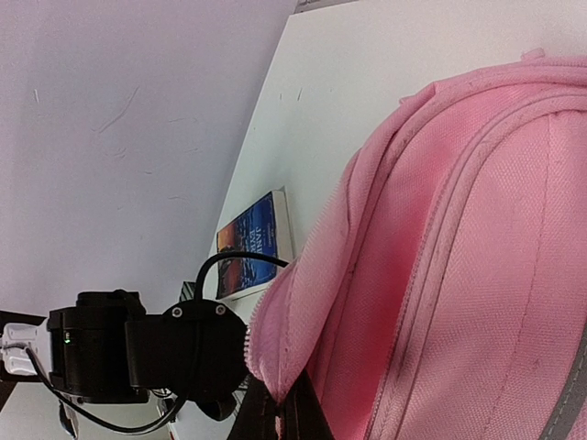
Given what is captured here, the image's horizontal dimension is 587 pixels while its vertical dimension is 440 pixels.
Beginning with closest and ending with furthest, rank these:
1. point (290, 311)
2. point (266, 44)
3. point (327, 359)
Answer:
point (290, 311), point (327, 359), point (266, 44)

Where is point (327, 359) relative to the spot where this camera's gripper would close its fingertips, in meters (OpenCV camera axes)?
(0.013, 0.001, 0.016)

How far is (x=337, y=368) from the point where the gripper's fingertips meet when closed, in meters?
0.03

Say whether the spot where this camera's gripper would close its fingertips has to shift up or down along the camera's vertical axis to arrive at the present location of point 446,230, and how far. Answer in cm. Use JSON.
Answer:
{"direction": "up", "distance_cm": 4.7}

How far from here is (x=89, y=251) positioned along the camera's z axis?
612 mm

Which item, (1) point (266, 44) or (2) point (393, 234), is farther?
(1) point (266, 44)

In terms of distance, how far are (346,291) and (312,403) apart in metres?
0.05

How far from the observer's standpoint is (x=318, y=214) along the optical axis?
0.46 m

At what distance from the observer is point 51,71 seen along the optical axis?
43.1cm

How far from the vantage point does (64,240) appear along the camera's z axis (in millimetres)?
572

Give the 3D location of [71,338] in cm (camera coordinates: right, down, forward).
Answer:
(-15.6, 8.6, 18.3)

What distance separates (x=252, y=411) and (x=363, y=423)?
84 millimetres

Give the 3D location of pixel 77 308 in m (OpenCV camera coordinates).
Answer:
(-0.153, 0.064, 0.191)

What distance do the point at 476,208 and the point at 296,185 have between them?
39.0 cm

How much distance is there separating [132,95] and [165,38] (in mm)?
132

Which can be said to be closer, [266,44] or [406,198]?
[406,198]

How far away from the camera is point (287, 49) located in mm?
592

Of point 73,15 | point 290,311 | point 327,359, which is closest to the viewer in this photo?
point 290,311

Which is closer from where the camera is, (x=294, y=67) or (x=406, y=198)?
(x=406, y=198)

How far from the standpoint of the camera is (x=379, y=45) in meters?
0.39

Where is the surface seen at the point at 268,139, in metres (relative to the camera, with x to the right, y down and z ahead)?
(-0.036, -0.157, 0.600)

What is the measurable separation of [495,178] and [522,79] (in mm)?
60

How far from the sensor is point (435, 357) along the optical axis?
120mm

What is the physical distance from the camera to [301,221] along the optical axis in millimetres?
486

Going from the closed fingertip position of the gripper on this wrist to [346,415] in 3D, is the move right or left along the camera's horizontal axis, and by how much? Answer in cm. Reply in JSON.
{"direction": "right", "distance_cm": 2.3}

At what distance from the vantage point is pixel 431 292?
4.91 inches

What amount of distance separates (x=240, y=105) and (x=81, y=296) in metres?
0.56
